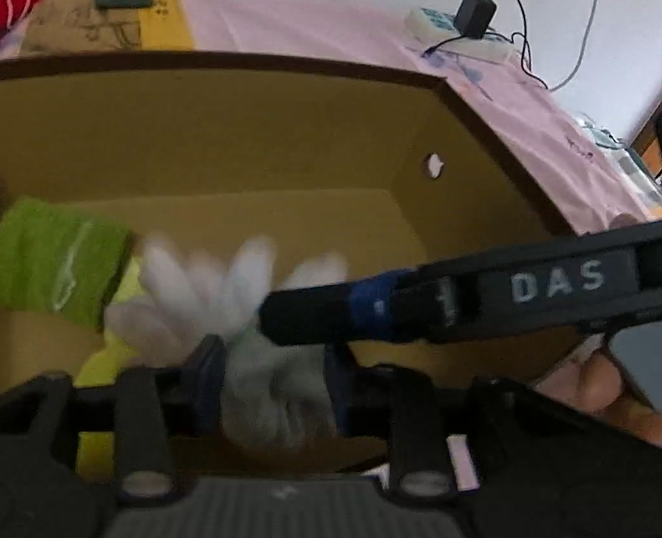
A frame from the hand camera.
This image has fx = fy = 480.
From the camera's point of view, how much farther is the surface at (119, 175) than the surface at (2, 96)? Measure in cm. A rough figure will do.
From the camera, the surface at (119, 175) is more distant than the surface at (2, 96) by 8 centimetres.

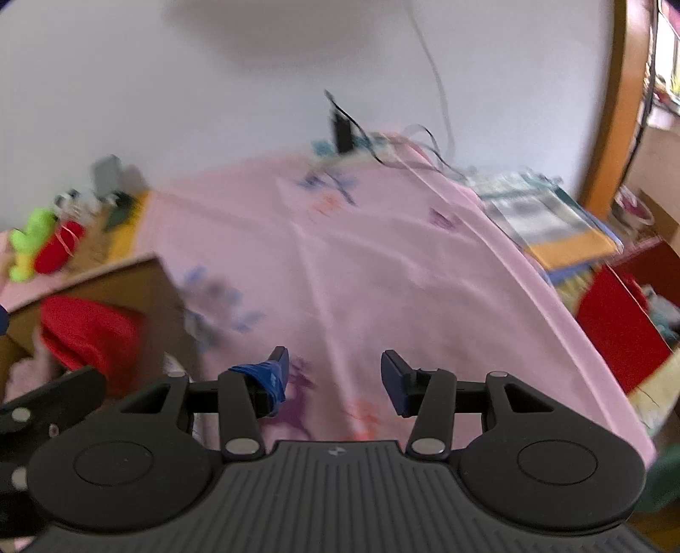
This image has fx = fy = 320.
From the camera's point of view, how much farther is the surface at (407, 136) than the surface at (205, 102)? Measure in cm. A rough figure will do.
From the camera, the surface at (407, 136) is more distant than the surface at (205, 102) by 14 centimetres.

